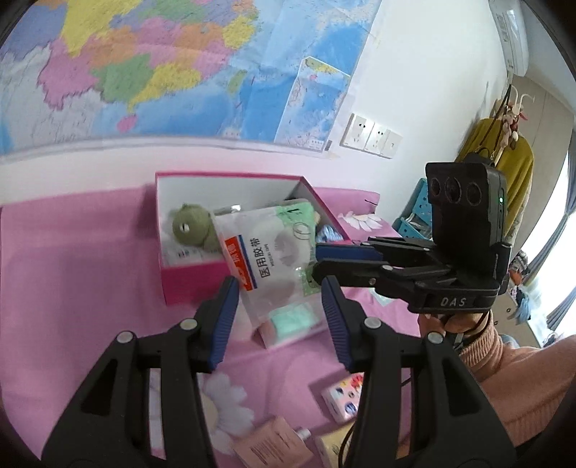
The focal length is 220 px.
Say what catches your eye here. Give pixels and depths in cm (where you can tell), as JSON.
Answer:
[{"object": "bed", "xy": [79, 259]}, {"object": "green plush toy", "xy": [190, 227], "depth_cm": 30.8}, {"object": "clear plastic bag", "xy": [268, 266]}, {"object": "open pink box", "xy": [187, 281], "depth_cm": 23.3}]

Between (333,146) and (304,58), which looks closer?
(304,58)

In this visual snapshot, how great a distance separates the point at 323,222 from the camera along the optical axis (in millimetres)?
397

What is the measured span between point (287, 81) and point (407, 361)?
1.370 ft

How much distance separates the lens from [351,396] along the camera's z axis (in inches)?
8.05

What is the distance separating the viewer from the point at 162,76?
0.787ft

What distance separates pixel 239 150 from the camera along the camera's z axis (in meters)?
0.396

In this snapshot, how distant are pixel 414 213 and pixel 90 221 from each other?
1141mm

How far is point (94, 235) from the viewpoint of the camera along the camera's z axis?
0.286 m

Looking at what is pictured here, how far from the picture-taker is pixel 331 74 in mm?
358

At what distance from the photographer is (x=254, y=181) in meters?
0.398

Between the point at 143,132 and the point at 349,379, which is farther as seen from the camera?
the point at 143,132

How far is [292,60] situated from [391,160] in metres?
0.476

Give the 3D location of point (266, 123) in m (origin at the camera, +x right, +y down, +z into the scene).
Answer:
(-0.024, -0.193, 0.382)

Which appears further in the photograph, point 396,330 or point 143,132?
point 396,330

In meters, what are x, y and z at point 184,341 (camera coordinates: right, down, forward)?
(-0.032, 0.039, 0.063)

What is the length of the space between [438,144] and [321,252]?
3.093 feet

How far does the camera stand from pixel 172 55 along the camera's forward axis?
224 millimetres
